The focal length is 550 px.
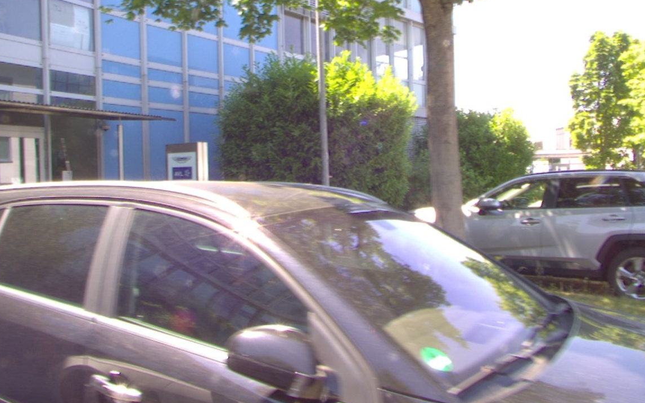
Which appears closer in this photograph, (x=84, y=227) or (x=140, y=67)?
(x=84, y=227)

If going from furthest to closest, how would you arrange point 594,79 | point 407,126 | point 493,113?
point 594,79, point 493,113, point 407,126

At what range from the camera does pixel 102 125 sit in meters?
11.3

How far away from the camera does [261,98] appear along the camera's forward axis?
11.8 metres

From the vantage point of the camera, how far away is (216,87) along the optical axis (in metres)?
14.1

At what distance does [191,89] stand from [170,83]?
26.1 inches

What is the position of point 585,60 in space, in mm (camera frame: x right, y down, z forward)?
(12702, -6597, 27154)

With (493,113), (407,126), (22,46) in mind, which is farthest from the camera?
(493,113)

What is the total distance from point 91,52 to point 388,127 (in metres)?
6.48

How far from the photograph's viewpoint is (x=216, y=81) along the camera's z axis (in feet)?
46.3

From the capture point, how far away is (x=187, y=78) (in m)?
13.3

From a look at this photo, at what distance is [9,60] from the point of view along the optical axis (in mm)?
9652

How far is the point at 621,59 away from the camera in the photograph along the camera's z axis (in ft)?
87.3

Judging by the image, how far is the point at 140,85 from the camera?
12.2 m

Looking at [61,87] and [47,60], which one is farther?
[61,87]

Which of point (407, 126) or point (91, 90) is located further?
point (407, 126)

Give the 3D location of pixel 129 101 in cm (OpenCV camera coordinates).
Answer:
(-428, -213, 1195)

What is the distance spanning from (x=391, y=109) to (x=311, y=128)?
2.07 m

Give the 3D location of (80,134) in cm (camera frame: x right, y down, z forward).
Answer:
(-527, -140, 1173)

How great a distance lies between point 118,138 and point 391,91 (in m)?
6.02

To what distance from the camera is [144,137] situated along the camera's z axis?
12326 mm

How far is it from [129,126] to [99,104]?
2.86 feet

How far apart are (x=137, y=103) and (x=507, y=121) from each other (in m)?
11.8
